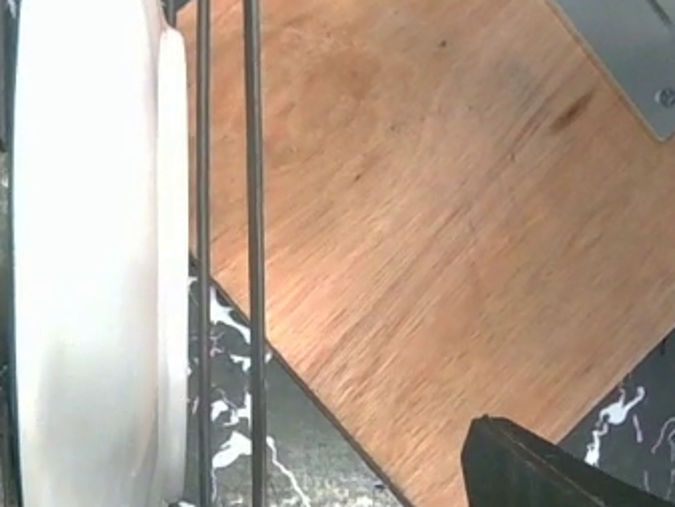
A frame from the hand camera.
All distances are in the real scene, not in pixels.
How distant is the point at (425,323) from the point at (671,287)?
Around 107 mm
How far is the point at (671,287) from me, looking through this camera?
Around 368 mm
Estimate depth: the point at (1,151).
Around 304 mm
Compute the depth of the point at (623,19) in camera coordinates.
Around 360 mm
Depth to the point at (567,337), please.
Around 354 mm
